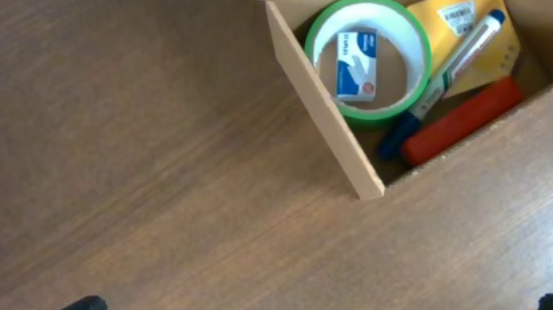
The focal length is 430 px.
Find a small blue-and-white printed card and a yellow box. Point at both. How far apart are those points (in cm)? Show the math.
Small blue-and-white printed card: pixel (357, 68), depth ≈ 33.2 cm
Yellow box: pixel (461, 15), depth ≈ 33.9 cm
Difference in the image plane ≈ 9.4 cm
Depth difference = 33.9 − 33.2 = 0.7 cm
Distance = √(difference in the image plane² + depth difference²) = √(9.4² + 0.7²) = 9.4 cm
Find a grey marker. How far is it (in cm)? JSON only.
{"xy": [468, 47], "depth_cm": 32.8}
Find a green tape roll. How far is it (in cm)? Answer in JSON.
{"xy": [368, 4], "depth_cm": 30.6}
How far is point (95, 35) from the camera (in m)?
0.348
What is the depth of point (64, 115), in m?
0.341
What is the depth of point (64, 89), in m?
0.343
